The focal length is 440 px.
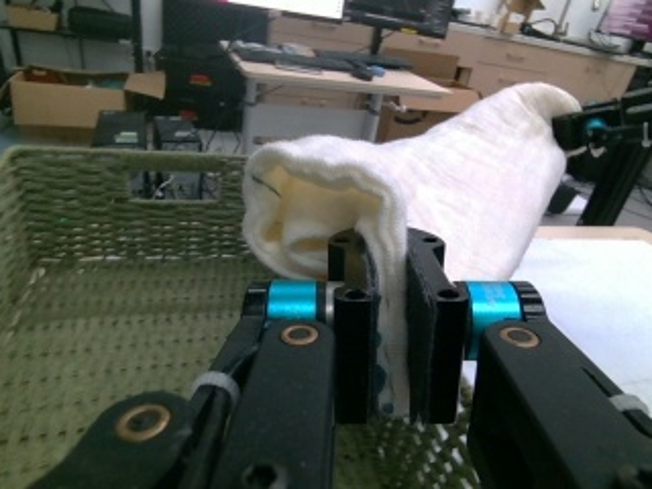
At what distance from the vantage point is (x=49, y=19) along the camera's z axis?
7.997 feet

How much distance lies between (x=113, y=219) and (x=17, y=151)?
0.089 metres

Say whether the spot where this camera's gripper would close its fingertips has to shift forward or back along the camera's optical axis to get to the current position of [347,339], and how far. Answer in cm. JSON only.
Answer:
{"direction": "back", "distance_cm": 3.2}

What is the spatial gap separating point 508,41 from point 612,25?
138.3 cm

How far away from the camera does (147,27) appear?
2.691m

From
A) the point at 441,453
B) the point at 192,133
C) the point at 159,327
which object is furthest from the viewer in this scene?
the point at 192,133

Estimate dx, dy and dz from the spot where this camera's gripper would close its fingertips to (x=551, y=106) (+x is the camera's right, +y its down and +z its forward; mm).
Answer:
(134, -97, 172)

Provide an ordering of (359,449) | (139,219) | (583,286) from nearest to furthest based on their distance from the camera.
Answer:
(359,449) < (139,219) < (583,286)

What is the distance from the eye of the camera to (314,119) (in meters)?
2.017

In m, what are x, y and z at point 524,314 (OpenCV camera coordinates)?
(0.037, 0.013, 0.080)

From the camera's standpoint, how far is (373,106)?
2.014 meters

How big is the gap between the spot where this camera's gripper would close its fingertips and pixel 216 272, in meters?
0.352

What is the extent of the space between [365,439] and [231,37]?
274.9 centimetres

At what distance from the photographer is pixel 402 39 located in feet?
8.419

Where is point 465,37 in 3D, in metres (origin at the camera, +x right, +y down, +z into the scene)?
(0.874, -1.295, 2.722)

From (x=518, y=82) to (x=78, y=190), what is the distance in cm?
318.8

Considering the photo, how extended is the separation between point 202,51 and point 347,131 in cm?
113.0

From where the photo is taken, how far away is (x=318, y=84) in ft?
4.929

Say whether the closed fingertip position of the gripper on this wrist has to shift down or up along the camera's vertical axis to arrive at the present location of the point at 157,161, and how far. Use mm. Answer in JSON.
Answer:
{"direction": "up", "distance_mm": 79}

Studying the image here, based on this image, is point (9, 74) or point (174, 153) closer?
point (174, 153)

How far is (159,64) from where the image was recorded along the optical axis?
2.571 meters

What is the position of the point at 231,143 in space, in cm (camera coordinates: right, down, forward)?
(-56.7, -60.5, 265.6)

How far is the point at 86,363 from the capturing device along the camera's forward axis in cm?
32.5

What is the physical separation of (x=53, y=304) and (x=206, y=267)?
0.133 m

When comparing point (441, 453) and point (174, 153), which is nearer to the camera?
point (441, 453)

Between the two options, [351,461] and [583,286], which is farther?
[583,286]

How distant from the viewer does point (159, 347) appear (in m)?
0.349
